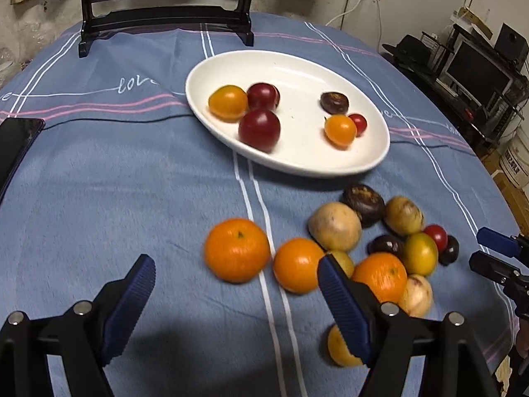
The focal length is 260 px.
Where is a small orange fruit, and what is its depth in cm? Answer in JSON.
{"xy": [236, 251], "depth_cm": 15.6}
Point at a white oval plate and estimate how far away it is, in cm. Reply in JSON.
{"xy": [303, 151], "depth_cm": 26.4}
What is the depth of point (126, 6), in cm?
85.4
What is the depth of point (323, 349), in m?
0.15
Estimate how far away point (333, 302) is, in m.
0.09
